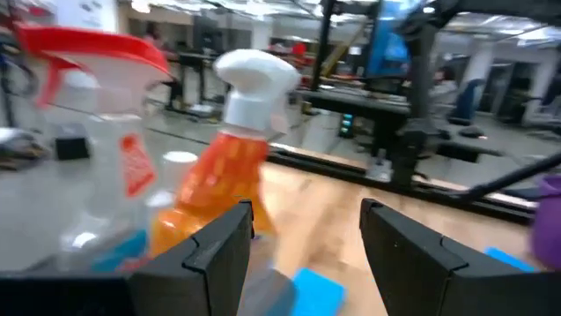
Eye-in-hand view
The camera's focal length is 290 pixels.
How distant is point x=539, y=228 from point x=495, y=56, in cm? 568.5 cm
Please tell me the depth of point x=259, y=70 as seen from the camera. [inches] 8.1 in
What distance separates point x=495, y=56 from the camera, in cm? 476.4 cm
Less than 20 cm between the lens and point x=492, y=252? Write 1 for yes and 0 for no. 0
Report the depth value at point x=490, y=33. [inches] 182.9 in
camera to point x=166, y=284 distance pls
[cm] 4.3 cm
